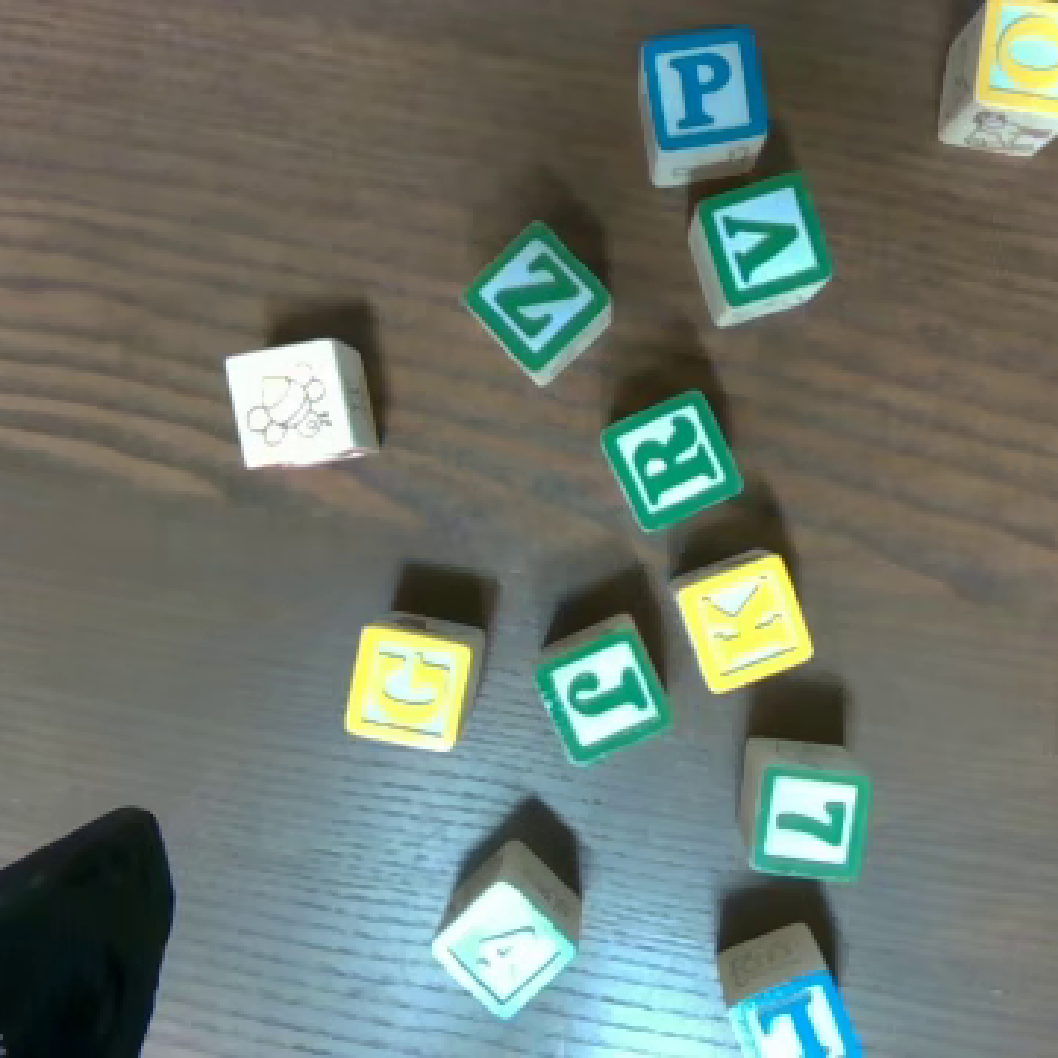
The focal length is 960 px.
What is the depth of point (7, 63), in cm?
27.9
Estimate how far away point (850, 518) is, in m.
0.286
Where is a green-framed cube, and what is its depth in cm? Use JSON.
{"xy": [539, 304], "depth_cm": 25.2}
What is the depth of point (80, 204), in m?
0.280
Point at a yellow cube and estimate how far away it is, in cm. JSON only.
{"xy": [736, 598], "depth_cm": 25.6}
